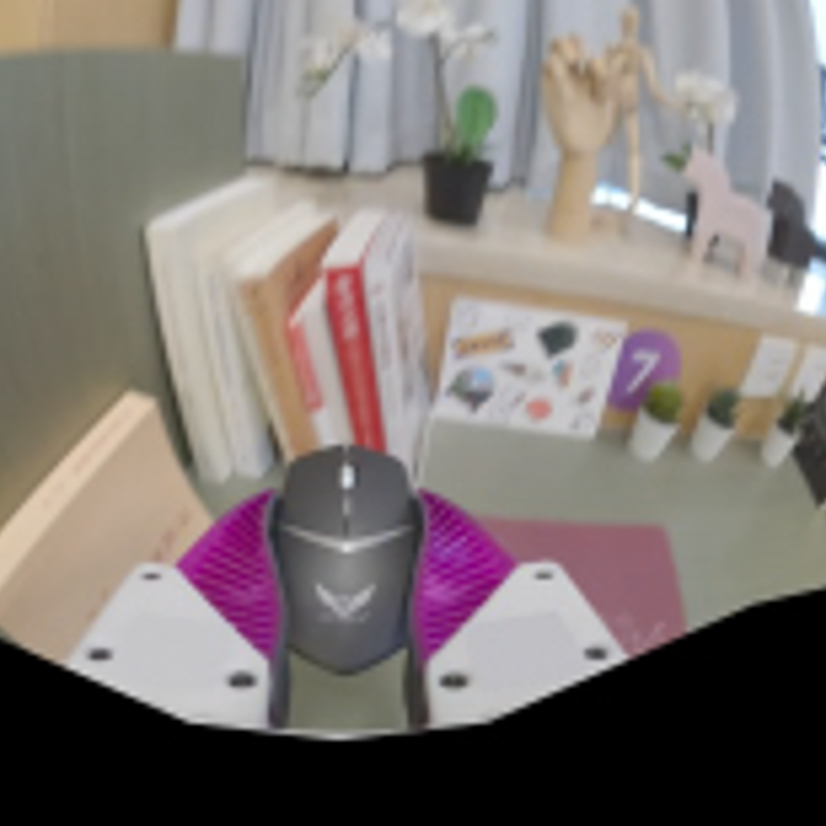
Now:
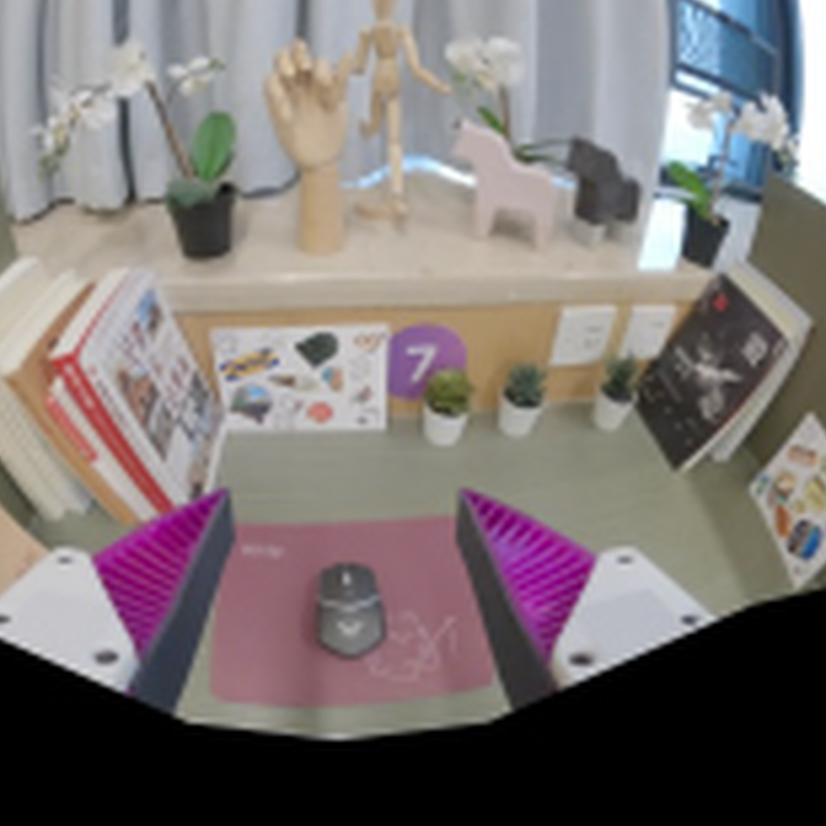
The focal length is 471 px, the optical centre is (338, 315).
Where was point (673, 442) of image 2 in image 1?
[820, 480]
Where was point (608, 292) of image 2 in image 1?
[794, 326]
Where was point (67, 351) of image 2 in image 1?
[346, 262]
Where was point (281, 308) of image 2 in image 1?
[533, 287]
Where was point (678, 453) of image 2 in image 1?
[823, 490]
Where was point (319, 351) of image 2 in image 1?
[557, 340]
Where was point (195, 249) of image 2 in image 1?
[447, 212]
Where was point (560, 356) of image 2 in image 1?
[750, 385]
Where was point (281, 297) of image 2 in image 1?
[535, 275]
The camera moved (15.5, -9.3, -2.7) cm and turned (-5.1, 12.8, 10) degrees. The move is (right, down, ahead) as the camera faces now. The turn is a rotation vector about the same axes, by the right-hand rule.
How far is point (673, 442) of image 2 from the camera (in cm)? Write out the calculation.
Match in image 1: (820, 480)
Lens distortion: too large to triangulate
Depth by eye ≈ 51.9 cm
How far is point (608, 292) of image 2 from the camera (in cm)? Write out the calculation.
Match in image 1: (794, 326)
Lens distortion: too large to triangulate
Depth by eye ≈ 54.1 cm
